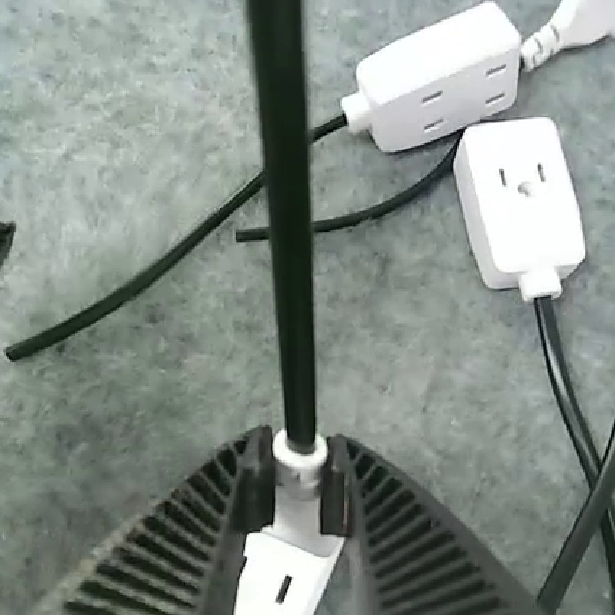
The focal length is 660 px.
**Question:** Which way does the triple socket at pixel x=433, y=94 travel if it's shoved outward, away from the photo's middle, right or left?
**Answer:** right

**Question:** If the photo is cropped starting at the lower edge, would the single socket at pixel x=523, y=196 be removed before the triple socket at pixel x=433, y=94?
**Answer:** yes

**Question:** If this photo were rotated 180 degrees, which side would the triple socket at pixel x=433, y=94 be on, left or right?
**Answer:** left

